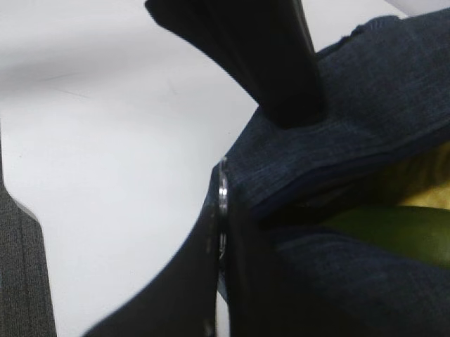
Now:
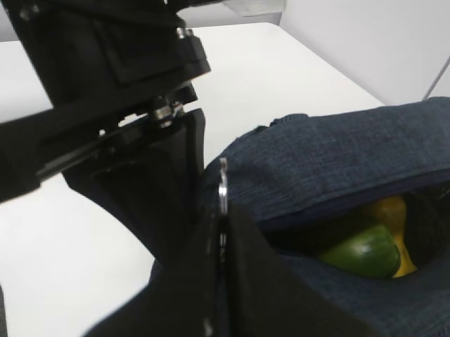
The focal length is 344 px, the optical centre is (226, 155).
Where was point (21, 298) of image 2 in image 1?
[65, 239]
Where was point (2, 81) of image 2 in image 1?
[37, 28]
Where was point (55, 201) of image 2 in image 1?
[95, 146]
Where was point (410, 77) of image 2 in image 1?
out of view
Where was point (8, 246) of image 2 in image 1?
[50, 189]
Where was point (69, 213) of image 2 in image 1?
[109, 157]
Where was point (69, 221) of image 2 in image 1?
[110, 165]
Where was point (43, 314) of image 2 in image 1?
[87, 255]
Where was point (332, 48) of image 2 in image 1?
out of view
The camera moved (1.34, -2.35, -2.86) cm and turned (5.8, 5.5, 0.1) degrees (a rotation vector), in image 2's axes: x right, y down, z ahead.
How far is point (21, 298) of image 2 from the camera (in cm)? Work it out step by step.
In image 1: (65, 239)
Lens distortion: small
Corrected for the turn = (65, 239) rotated by (-5.8, -5.5, -0.1) degrees = (17, 283)
Parallax in y = 283 - 298 = -15 px
Pixels from centre = 283 - 155 = 128 px
Depth = (focal length * move down - pixels from centre * move ahead) / parallax = (344 * (-2.35) - 128 * (-2.86)) / (-15) = (-808.4 - (-366.08)) / (-15) = -442.32 / (-15) = 29.5 cm
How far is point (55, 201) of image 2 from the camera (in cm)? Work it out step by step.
In image 1: (95, 146)
Lens distortion: small
Corrected for the turn = (95, 146) rotated by (-5.8, -5.5, -0.1) degrees = (55, 182)
Parallax in y = 182 - 201 = -19 px
Pixels from centre = 182 - 155 = 27 px
Depth = (focal length * move down - pixels from centre * move ahead) / parallax = (344 * (-2.35) - 27 * (-2.86)) / (-19) = (-808.4 - (-77.22)) / (-19) = -731.18 / (-19) = 38.5 cm
